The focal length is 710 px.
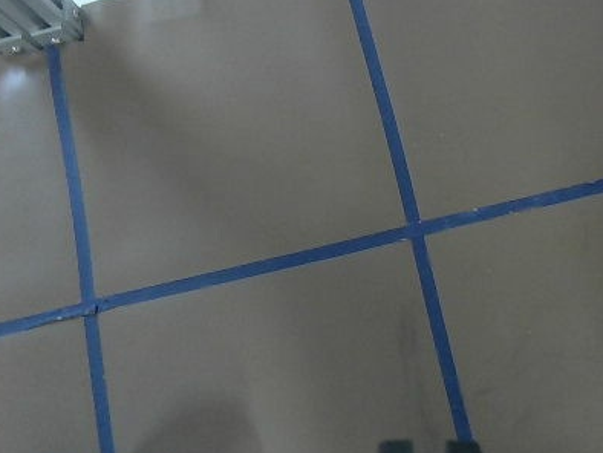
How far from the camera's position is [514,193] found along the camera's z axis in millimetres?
492

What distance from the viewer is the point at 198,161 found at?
543 millimetres

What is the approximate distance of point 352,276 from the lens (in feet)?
1.65

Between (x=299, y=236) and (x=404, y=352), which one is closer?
(x=404, y=352)

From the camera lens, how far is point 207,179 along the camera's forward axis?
53.8 cm

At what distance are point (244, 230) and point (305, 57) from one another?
140 millimetres

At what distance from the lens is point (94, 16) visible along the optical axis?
0.58m

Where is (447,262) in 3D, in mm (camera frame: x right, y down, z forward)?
(102, 25, 491)

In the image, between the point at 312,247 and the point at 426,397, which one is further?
the point at 312,247

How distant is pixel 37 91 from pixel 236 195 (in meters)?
0.18

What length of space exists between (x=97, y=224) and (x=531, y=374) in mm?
332

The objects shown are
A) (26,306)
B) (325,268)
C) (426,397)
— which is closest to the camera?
(426,397)

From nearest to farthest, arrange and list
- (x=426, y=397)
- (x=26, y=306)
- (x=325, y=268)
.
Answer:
(x=426, y=397) → (x=325, y=268) → (x=26, y=306)

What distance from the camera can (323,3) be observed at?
0.55 m

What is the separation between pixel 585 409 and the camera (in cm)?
45.4

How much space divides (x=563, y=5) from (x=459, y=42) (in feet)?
0.27

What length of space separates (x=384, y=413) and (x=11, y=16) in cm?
38.9

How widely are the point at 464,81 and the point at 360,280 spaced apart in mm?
166

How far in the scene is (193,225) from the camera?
0.53m

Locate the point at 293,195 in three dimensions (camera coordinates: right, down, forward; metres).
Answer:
(-0.006, -0.023, 0.523)

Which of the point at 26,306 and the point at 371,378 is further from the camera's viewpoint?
the point at 26,306

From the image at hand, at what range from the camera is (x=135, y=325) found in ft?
1.72

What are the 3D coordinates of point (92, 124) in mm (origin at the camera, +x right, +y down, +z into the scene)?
(-159, -78, 565)
